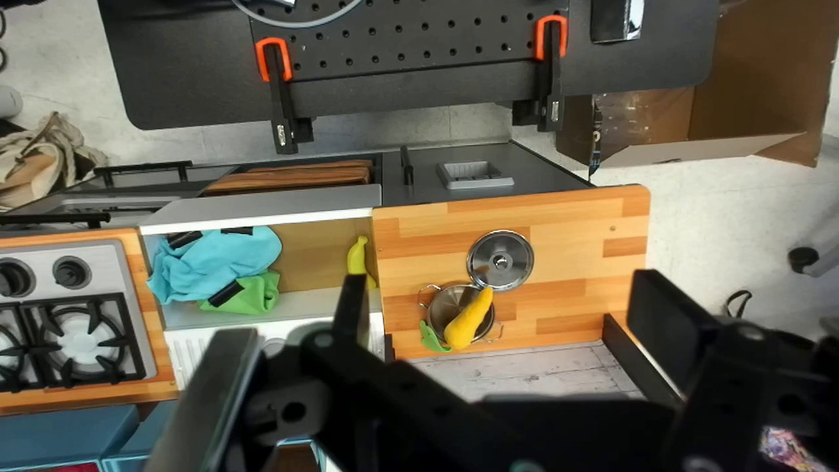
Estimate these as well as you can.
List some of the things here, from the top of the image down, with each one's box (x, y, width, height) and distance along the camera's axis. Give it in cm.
1. cardboard box: [556, 0, 283, 167]; 89.0 cm
2. black orange clamp: [513, 15, 55, 117]; 49.5 cm
3. black orange clamp: [255, 37, 58, 118]; 48.3 cm
4. beige cloth bag: [0, 111, 109, 100]; 104.8 cm
5. wooden cutting board: [205, 160, 166, 35]; 91.2 cm
6. wooden cutting board: [373, 186, 277, 172]; 68.9 cm
7. blue cloth: [147, 227, 135, 77]; 71.6 cm
8. wooden cutting board: [0, 228, 178, 187]; 72.3 cm
9. metal pot lid: [467, 230, 67, 61]; 68.6 cm
10. gas stove: [0, 240, 157, 152]; 66.5 cm
11. green cloth: [200, 271, 80, 44]; 70.4 cm
12. metal pot: [418, 283, 85, 60]; 69.5 cm
13. yellow corn toy: [444, 286, 49, 63]; 66.1 cm
14. blue storage bin: [0, 405, 138, 67]; 62.9 cm

